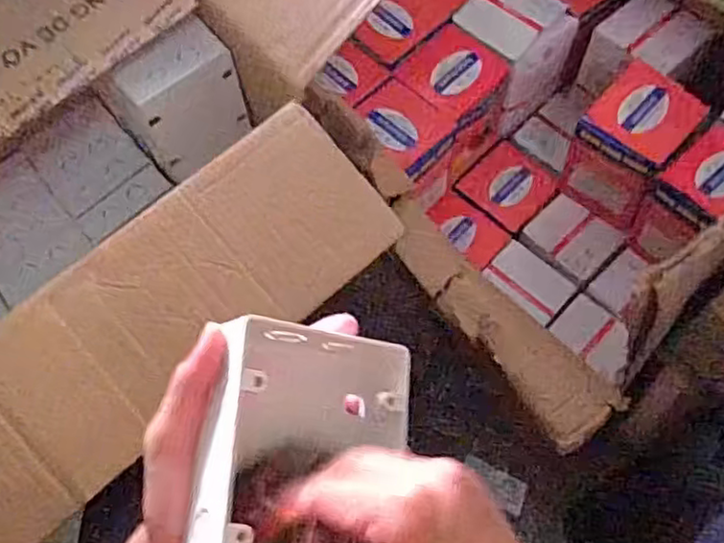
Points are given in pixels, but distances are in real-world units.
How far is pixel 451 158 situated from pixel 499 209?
0.119 metres

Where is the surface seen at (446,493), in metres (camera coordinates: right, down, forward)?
(0.036, 0.094, 0.283)

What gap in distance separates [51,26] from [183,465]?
0.476 m

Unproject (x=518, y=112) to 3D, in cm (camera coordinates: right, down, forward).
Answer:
(25.0, -25.3, 107.4)

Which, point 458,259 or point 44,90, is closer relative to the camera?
point 44,90

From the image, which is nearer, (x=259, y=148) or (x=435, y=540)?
(x=435, y=540)

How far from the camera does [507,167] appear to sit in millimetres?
1064

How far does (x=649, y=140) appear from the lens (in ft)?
2.870

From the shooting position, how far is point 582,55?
0.998 meters

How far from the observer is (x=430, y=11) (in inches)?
40.93

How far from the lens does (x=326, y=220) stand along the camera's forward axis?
0.544m

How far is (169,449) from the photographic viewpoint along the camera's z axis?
32.9 cm

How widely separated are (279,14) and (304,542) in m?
0.453

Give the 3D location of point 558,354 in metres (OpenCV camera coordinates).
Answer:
(0.196, 0.083, 0.666)

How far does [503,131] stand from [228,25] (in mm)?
577

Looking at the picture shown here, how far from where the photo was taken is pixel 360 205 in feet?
1.794

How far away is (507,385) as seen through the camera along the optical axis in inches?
26.23

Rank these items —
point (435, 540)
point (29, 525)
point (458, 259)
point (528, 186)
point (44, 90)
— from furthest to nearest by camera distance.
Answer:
point (528, 186) > point (458, 259) > point (44, 90) > point (29, 525) > point (435, 540)

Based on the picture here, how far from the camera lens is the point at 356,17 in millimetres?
566

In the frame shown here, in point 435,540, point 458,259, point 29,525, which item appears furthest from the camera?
point 458,259

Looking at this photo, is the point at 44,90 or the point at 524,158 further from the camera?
the point at 524,158

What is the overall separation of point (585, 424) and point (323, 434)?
36.8 cm

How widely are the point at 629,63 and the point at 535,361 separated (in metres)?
0.519
